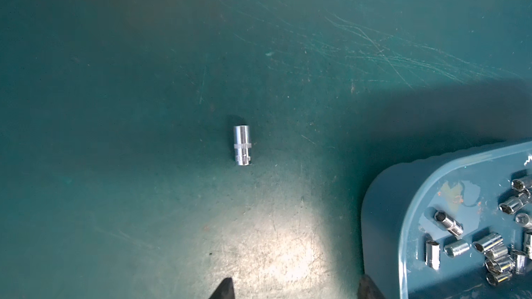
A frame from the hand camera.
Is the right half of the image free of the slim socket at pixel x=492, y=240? no
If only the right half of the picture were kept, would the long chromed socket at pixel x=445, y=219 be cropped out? no
